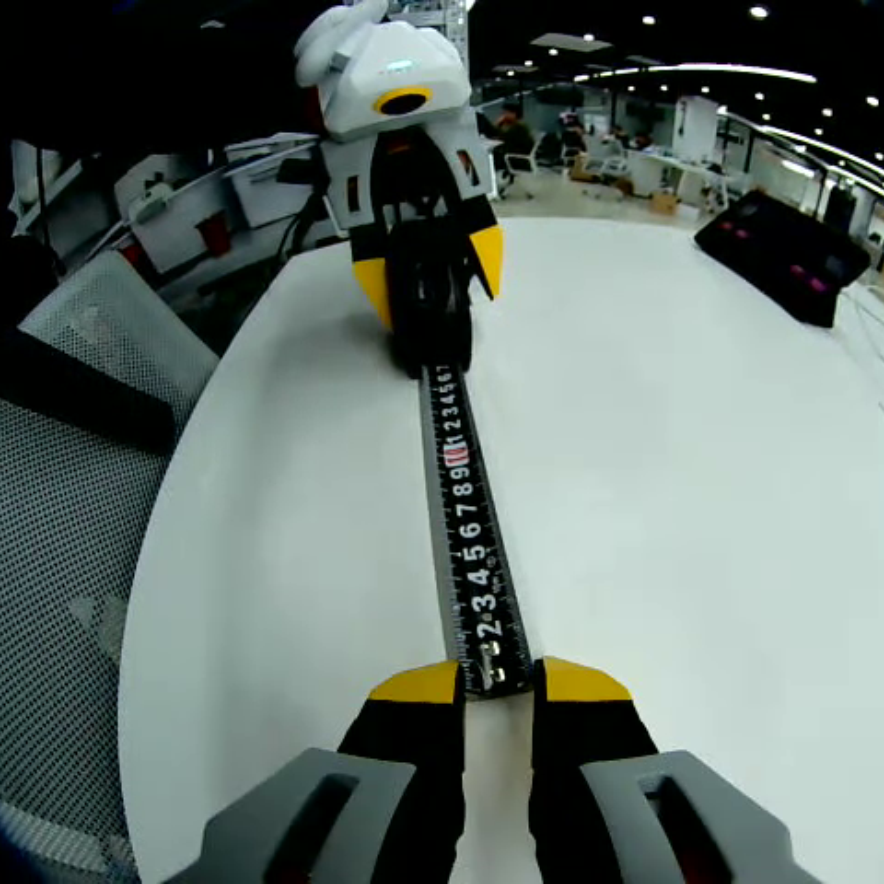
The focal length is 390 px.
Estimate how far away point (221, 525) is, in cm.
16.4
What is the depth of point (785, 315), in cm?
29.9
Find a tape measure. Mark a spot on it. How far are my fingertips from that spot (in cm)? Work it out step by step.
Where the fingertips would meet: at (508, 648), depth ≈ 12.5 cm
Tape measure: at (481, 612), depth ≈ 12.9 cm
Ahead = object depth - fingertip depth = 12.9 - 12.5 = 0.4 cm
Right of the fingertips ≈ -0.9 cm
Down from the fingertips ≈ -1.2 cm
Straight-line distance = √(ahead² + right² + down²) = √(0.4² + (-0.9)² + (-1.2)²) = 1.6 cm
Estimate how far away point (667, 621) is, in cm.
13.2
